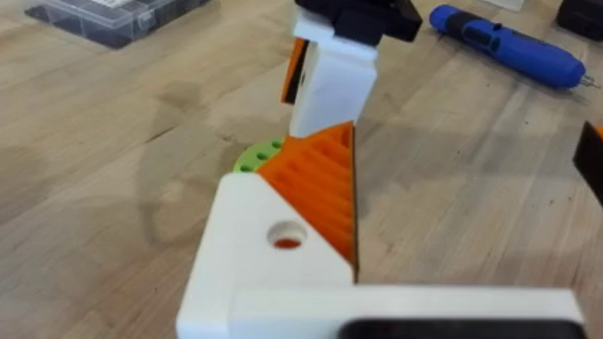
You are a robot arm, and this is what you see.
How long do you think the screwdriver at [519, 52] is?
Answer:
22.9 cm
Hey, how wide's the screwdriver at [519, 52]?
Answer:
4.1 cm
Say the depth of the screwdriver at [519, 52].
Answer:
59.8 cm
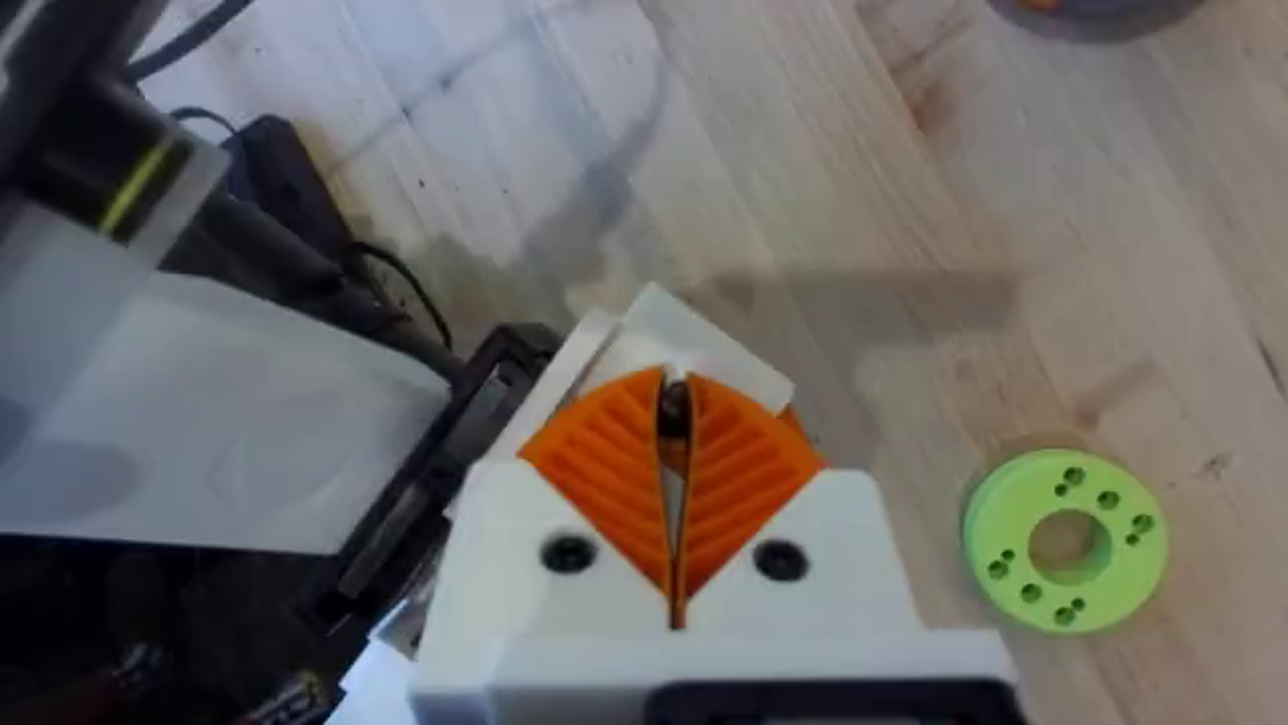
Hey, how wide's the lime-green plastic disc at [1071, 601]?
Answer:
9.3 cm
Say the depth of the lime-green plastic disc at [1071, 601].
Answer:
35.7 cm
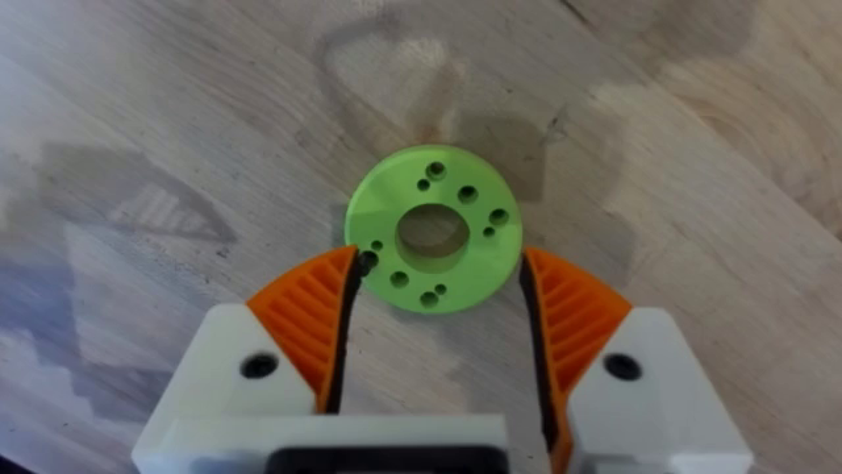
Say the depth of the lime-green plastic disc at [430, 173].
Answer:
23.3 cm
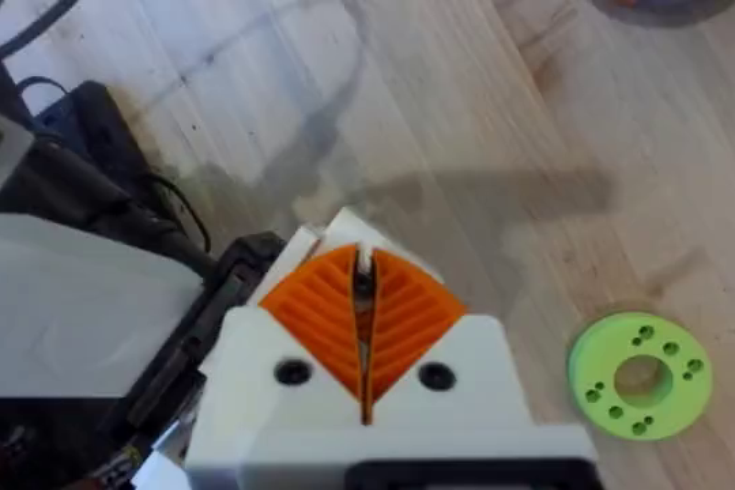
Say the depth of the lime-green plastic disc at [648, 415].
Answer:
35.0 cm
